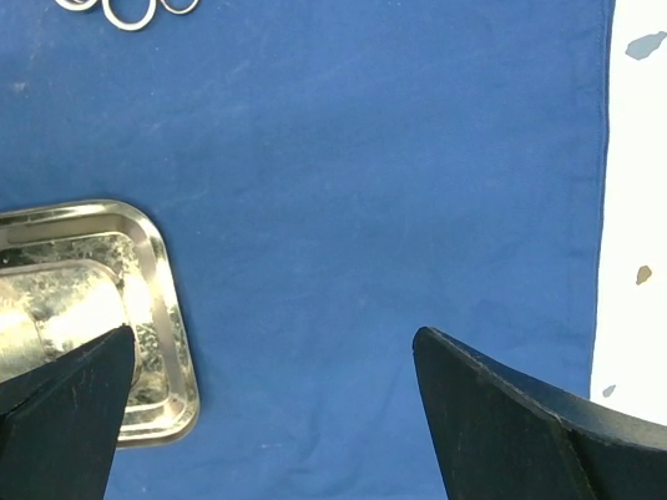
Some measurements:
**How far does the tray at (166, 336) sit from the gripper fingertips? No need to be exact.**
17 cm.

